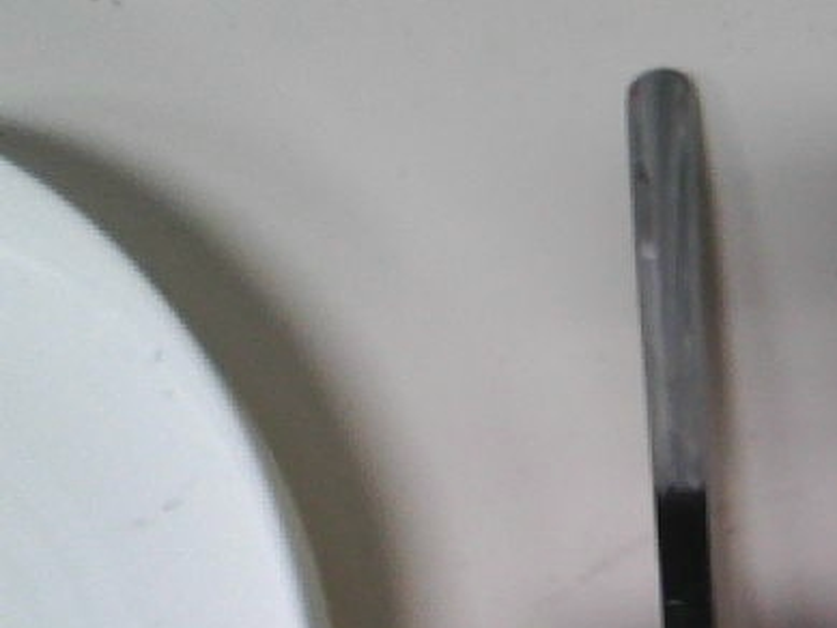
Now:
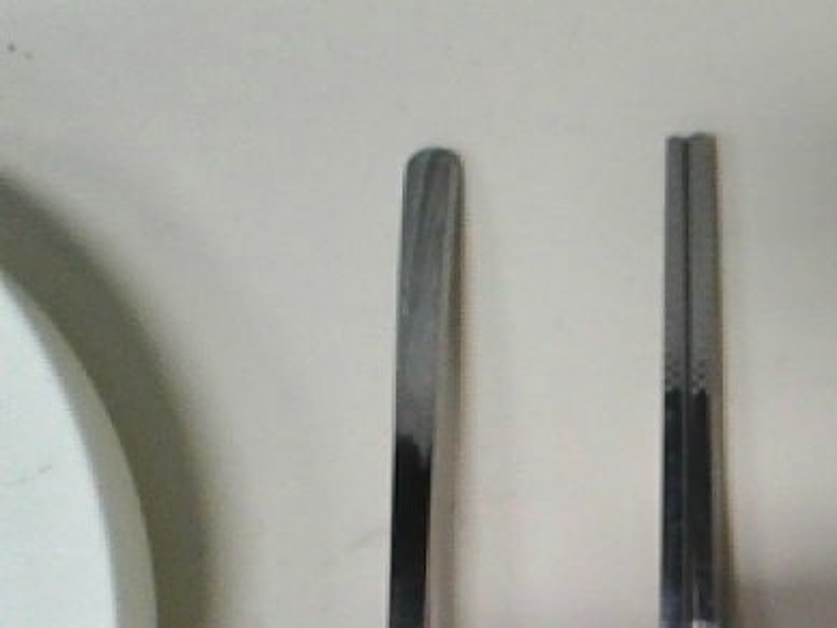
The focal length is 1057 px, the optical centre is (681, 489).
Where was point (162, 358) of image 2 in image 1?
[317, 360]
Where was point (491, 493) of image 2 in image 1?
[769, 496]
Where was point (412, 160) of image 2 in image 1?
[633, 89]
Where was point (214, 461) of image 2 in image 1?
[394, 484]
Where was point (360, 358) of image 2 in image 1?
[580, 339]
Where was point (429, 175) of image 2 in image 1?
[657, 105]
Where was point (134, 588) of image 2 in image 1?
out of view
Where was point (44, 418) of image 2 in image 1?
[168, 446]
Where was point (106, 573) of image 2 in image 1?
out of view
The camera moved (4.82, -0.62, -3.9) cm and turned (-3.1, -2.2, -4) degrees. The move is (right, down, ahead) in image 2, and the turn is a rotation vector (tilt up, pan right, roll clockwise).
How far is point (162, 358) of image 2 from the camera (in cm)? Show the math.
In image 1: (317, 360)
Lens distortion: small
With the camera's turn undone = (317, 360) rotated by (3.1, 2.2, 4) degrees = (371, 280)
Shift in x = 371 − 162 = 209 px
Pixels from centre = 371 − 681 = -310 px
Depth = (focal length × move right − pixels from centre × move ahead) / shift = (1057 × 4.82 − (-310) × (-3.9)) / 209 = (5094.74 − 1209) / 209 = 3885.74 / 209 = 18.6 cm
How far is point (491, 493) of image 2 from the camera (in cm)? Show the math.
In image 1: (769, 496)
Lens distortion: small
With the camera's turn undone = (769, 496) rotated by (3.1, 2.2, 4) degrees = (811, 446)
Shift in x = 811 − 491 = 320 px
Pixels from centre = 811 − 681 = 130 px
Depth = (focal length × move right − pixels from centre × move ahead) / shift = (1057 × 4.82 − 130 × (-3.9)) / 320 = (5094.74 − (-507)) / 320 = 5601.74 / 320 = 17.5 cm
